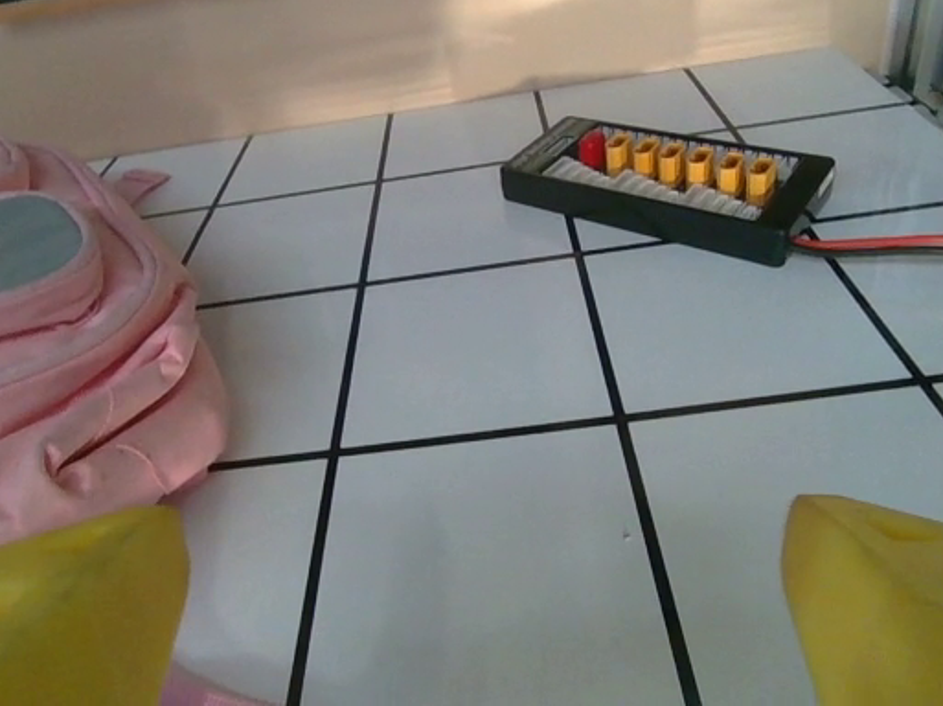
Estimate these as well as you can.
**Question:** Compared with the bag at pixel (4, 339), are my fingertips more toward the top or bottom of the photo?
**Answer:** Bottom.

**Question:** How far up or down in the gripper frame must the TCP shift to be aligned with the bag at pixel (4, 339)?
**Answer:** 4.1 cm down.

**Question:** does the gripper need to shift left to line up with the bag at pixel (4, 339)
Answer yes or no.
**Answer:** Yes.

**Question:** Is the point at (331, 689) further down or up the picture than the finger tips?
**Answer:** Down.

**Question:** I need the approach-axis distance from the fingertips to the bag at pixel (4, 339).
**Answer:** 11.4 cm.

